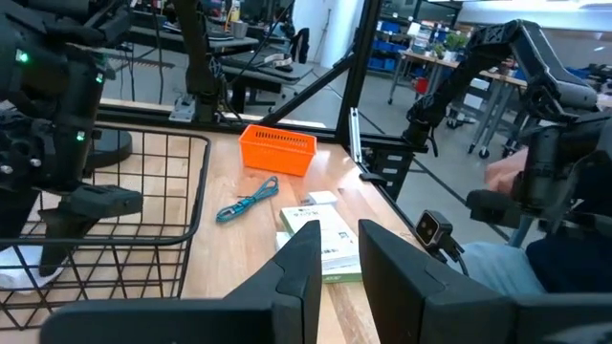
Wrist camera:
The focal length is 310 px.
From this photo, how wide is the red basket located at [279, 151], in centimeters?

14.5

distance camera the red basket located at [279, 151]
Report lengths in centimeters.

62.1

